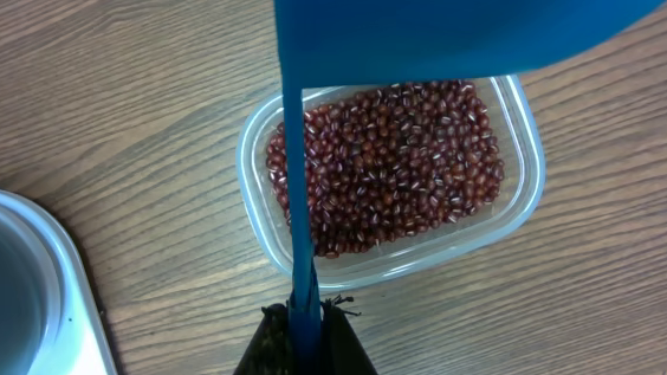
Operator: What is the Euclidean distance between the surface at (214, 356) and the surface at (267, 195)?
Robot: 145 mm
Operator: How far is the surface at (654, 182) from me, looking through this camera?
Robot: 279 mm
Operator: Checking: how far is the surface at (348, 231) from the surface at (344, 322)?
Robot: 154 mm
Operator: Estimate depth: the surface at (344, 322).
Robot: 82 mm
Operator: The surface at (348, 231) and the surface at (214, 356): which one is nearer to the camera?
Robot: The surface at (348, 231)
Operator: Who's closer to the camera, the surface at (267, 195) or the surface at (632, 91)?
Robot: The surface at (267, 195)
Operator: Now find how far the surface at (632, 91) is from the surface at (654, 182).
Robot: 66 mm
